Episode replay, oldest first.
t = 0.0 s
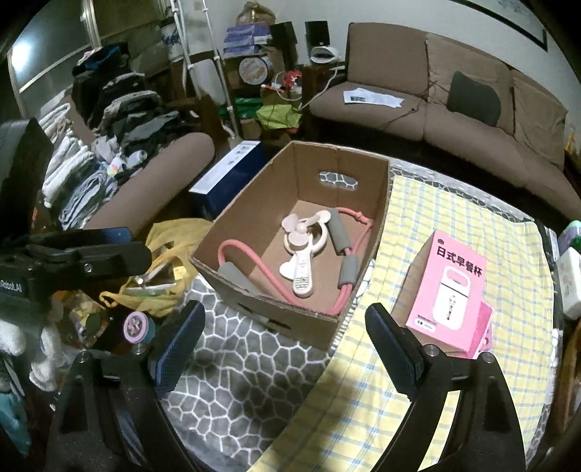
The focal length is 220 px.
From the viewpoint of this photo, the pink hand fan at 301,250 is 38.9 cm away.
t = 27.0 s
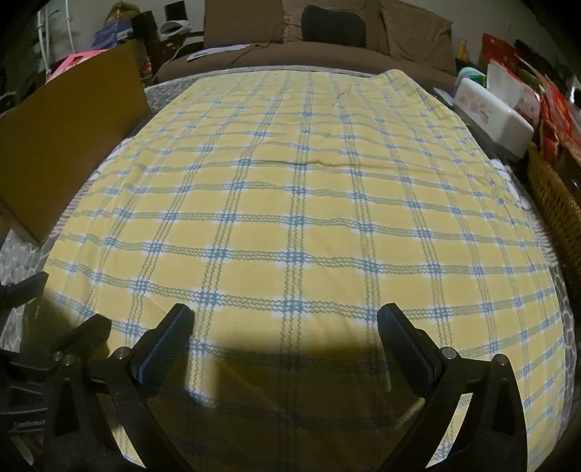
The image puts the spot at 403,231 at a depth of 14.1 cm.
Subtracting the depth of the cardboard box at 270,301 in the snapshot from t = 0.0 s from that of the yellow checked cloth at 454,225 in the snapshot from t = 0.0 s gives 19.8 cm.
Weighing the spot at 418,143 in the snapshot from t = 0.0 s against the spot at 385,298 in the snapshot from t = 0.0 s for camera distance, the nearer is the spot at 385,298 in the snapshot from t = 0.0 s.
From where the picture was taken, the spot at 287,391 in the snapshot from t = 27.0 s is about 8.7 cm away.
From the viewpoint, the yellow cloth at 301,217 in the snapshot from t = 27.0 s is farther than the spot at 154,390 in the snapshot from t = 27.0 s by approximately 8.9 cm.
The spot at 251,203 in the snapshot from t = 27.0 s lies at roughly 15.7 cm from the camera.
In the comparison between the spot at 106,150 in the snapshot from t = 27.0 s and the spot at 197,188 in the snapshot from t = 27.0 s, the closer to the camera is the spot at 197,188 in the snapshot from t = 27.0 s.
